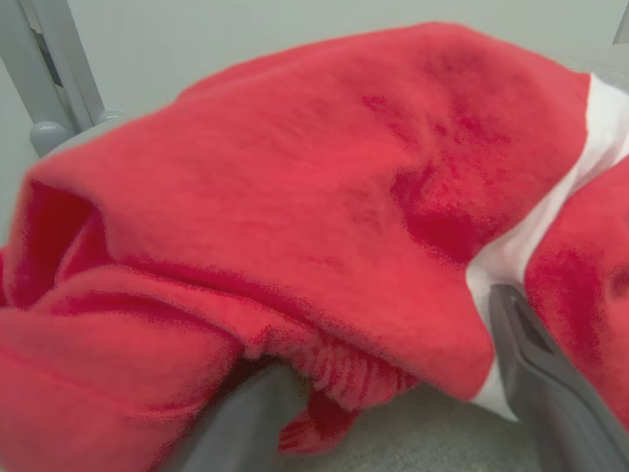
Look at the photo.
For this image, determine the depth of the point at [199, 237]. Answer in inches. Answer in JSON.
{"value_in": 3.0}
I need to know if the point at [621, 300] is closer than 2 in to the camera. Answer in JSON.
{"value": false}
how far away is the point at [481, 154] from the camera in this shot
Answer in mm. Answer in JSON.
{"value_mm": 94}
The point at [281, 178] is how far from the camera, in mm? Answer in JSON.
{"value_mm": 84}
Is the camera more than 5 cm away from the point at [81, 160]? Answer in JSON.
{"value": true}
